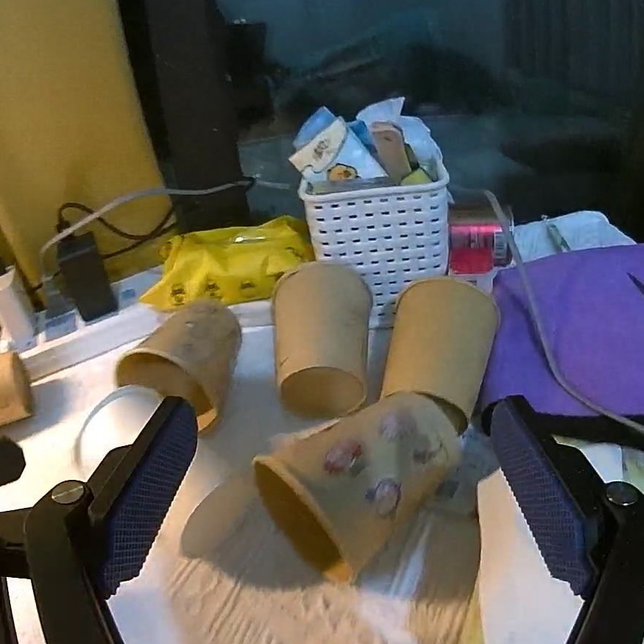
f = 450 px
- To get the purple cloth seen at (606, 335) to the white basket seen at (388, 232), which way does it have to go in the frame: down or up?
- Up.
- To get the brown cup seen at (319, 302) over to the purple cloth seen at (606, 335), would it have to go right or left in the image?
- Right.
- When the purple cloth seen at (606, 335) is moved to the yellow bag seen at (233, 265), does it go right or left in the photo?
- Left.
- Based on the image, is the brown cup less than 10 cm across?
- Yes.
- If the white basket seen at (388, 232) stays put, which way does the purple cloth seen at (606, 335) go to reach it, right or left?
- Left.
